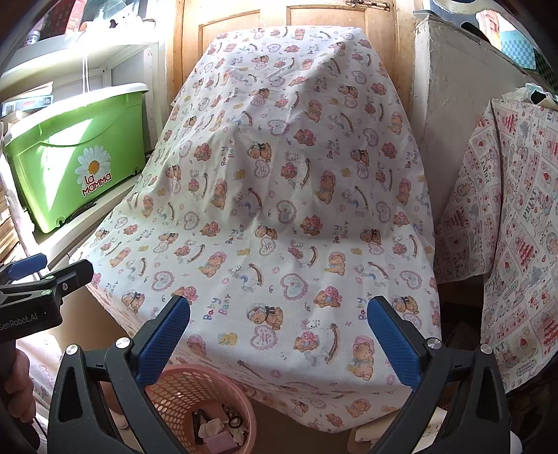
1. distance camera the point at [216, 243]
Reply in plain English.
Measured from the camera, the point at [216, 243] is 31.1 cm away.
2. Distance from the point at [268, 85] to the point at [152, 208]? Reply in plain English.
Taking depth into account, the point at [152, 208] and the point at [268, 85] are 31.8 cm apart.
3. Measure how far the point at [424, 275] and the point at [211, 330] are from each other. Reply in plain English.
The distance separating the point at [424, 275] and the point at [211, 330] is roughly 28.1 cm.
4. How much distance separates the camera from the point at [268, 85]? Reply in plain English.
In camera coordinates, the point at [268, 85] has a depth of 32.2 cm.
